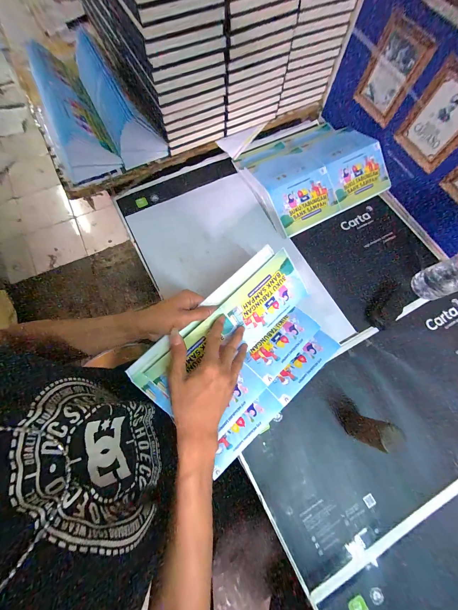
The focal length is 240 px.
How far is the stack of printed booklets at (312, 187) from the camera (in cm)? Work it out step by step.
Edges: (257, 199), (377, 141)
Physical size ≈ 33.4 cm
Apparent size = √((377 - 257)² + (199 - 141)²) = 133 px
Depth = focal length × physical size / apparent size = 240 × 33.4 / 133 = 60.3 cm
